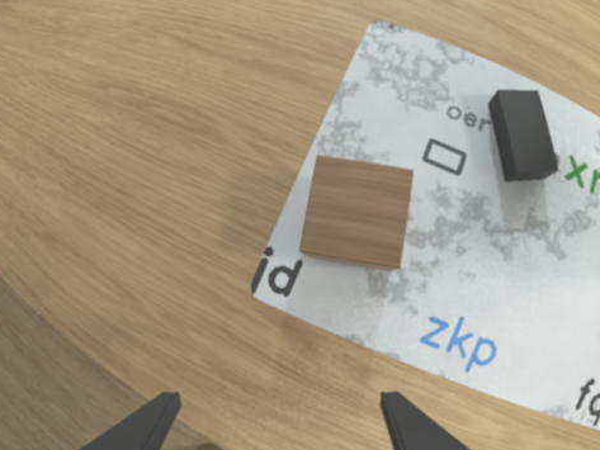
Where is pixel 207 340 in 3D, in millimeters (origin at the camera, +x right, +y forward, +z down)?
(-56, 217, 69)

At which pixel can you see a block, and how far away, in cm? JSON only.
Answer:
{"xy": [357, 213], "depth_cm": 17.0}

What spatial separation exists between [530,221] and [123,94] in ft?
0.954

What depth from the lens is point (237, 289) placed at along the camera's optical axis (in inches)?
8.63

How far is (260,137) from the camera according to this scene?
232 mm

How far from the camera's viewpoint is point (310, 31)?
0.787 ft

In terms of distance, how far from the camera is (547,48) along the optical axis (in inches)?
8.48

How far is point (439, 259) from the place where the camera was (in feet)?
0.675

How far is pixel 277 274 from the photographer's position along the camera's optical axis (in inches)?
8.55

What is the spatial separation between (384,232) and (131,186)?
0.559 ft

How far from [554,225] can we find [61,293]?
0.334 metres

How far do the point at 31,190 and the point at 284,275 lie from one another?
0.218m

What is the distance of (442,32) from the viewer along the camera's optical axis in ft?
0.746

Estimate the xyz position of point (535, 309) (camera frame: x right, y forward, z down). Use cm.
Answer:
(14.0, 19.3, 5.0)

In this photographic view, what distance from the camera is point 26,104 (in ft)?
0.889
